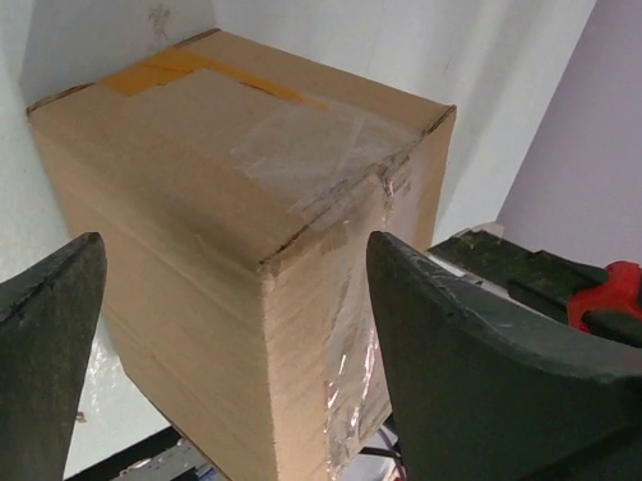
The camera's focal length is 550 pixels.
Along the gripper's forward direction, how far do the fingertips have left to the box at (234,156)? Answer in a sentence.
Moving straight along its axis, the tool tip reaches the level of the box at (234,156) after 30 millimeters.
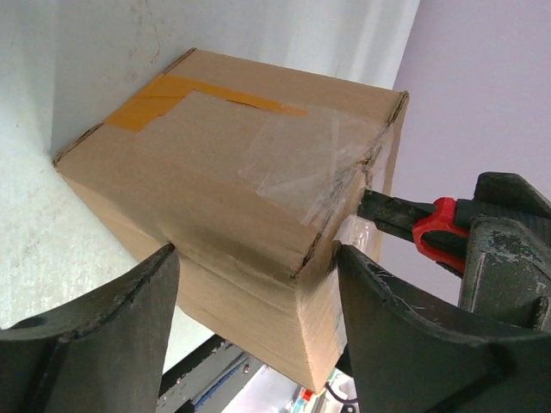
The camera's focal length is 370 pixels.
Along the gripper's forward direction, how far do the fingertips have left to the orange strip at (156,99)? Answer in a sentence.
Moving straight along its axis, the tool tip reaches the level of the orange strip at (156,99) after 67 millimeters.
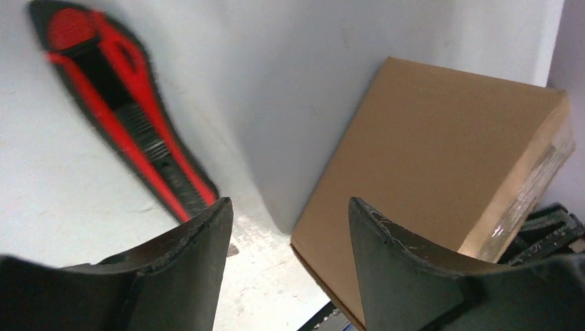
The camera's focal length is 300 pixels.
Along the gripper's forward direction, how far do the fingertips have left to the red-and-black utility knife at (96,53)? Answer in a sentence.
Moving straight along its axis, the tool tip reaches the level of the red-and-black utility knife at (96,53) after 38 millimeters.
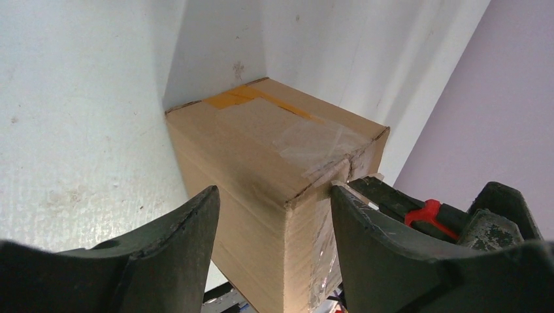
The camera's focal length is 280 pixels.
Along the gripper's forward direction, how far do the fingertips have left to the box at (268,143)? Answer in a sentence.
Moving straight along its axis, the tool tip reaches the level of the box at (268,143) after 30 millimeters.
